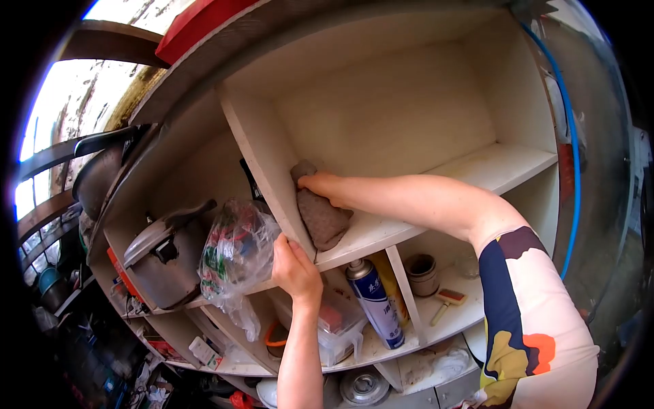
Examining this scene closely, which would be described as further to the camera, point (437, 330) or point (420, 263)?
point (420, 263)

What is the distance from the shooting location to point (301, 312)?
1.056 ft

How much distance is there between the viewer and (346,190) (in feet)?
1.107

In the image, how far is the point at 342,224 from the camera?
0.414 m

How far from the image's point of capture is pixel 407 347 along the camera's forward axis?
1.532 feet

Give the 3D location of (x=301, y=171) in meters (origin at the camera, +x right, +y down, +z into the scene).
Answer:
(-0.075, -0.086, 0.415)

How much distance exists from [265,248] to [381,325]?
0.315m

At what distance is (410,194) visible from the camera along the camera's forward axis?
0.265 metres

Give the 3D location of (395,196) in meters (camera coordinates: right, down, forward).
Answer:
(0.077, -0.024, 0.280)

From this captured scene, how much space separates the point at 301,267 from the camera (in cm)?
31.7

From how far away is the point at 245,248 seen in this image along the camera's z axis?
1.205 feet

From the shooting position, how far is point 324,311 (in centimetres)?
52.7

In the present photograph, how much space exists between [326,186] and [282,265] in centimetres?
15.4

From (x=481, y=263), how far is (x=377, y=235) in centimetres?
19.2

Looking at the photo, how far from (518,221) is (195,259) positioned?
66.2 centimetres

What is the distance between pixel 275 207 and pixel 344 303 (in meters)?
0.378

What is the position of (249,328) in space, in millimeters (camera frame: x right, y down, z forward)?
(-191, 247, 373)

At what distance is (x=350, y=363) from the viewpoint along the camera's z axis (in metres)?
0.484

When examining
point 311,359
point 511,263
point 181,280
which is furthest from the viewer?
point 181,280

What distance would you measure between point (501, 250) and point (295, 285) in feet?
0.954

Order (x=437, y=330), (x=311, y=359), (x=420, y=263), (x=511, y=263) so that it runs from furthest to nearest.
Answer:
(x=420, y=263)
(x=437, y=330)
(x=311, y=359)
(x=511, y=263)
